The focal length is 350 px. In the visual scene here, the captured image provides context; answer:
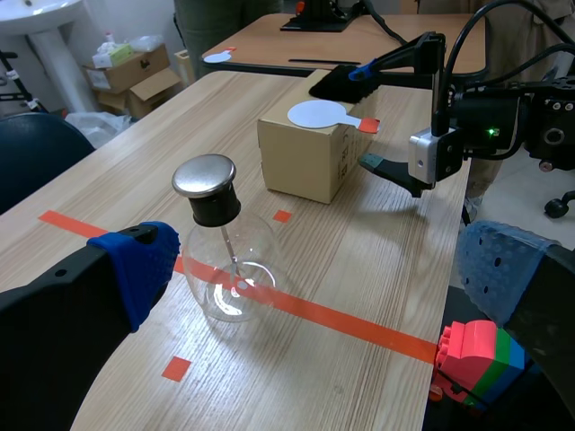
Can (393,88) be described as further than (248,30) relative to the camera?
No

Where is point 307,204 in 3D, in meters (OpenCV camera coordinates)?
(0.023, -0.024, 0.468)

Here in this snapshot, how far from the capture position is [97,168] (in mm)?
571

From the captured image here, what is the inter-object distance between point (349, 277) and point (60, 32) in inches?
94.23

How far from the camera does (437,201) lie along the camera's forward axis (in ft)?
1.48

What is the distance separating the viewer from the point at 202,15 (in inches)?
46.41

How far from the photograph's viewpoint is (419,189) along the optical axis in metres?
0.40

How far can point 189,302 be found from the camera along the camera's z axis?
1.217ft

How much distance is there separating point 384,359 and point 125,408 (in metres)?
0.23

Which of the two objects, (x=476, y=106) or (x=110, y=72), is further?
(x=110, y=72)

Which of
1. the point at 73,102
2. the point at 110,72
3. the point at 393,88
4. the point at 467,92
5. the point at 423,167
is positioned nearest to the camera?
the point at 423,167

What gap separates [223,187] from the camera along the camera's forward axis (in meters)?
0.26

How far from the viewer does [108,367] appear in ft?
1.07

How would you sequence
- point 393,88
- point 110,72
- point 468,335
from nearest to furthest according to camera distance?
point 468,335 → point 393,88 → point 110,72

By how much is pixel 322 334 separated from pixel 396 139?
35.8 centimetres

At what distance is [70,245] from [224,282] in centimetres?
25.5

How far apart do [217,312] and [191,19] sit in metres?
1.19

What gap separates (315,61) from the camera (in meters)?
0.82

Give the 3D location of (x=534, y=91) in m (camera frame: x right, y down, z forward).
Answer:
(0.216, -0.117, 0.309)

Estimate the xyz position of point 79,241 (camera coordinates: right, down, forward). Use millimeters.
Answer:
(-271, 25, 449)

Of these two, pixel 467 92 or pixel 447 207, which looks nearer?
pixel 467 92

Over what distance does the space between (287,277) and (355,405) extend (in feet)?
0.48

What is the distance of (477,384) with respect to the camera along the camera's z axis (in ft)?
0.92
